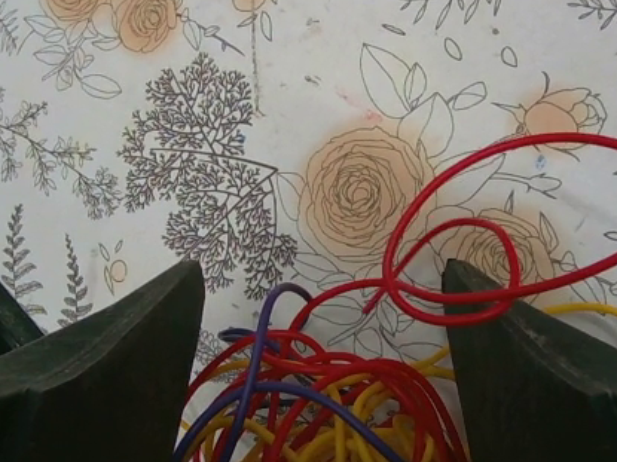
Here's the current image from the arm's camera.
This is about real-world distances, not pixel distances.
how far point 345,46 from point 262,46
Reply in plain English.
Best guess: 0.029 meters.
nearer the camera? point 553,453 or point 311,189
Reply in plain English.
It's point 553,453.
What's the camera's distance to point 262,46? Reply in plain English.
It's about 0.183 meters away.
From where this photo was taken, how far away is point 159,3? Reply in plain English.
0.203 meters, roughly.
